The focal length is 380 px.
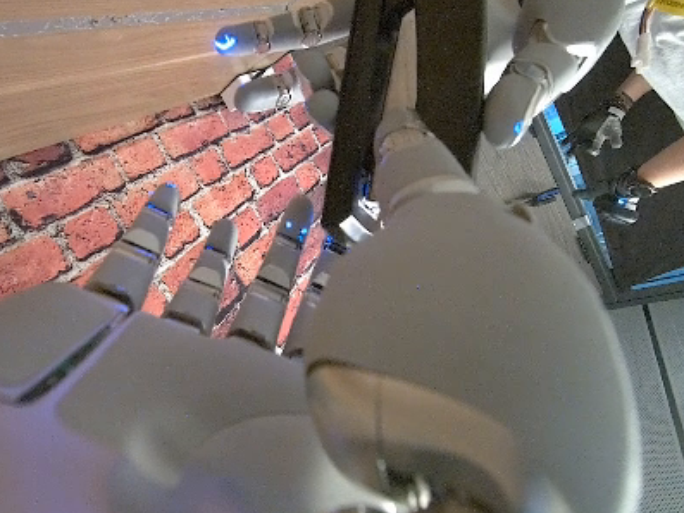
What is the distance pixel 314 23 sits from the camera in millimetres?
224

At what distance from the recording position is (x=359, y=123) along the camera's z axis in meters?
0.15

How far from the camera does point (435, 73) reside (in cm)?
14.5

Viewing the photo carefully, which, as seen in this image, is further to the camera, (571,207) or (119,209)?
(571,207)

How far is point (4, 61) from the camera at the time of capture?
12.10 inches

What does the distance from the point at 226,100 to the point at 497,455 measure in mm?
899

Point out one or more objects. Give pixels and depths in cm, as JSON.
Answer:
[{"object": "stapler", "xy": [412, 45], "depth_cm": 14.8}]

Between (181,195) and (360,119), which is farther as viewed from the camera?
(181,195)

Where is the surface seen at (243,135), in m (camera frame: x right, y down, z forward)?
(-0.232, -0.261, 0.862)

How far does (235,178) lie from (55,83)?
16.66 inches

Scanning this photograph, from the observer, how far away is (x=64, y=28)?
1.062 feet

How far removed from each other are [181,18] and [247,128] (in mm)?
434

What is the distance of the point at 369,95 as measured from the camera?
0.15 m

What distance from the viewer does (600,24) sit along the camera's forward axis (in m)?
0.18

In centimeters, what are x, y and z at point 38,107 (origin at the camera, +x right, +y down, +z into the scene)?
(-36.6, -16.7, 40.7)

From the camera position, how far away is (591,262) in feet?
6.26

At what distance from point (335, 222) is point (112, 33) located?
1.309 ft

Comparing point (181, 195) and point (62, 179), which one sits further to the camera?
point (181, 195)
